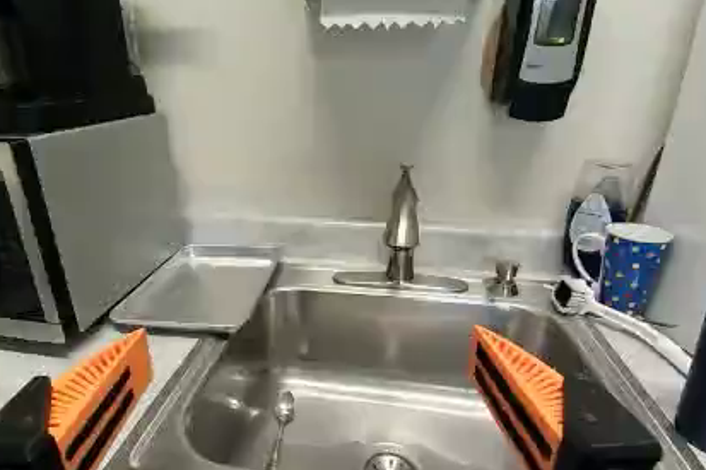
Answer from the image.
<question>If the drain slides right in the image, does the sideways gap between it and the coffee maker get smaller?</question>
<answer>No.</answer>
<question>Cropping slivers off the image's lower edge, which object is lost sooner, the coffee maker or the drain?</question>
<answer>The drain.</answer>
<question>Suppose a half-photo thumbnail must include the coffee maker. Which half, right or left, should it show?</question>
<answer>Left.</answer>
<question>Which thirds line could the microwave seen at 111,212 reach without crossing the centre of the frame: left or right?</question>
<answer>Left.</answer>
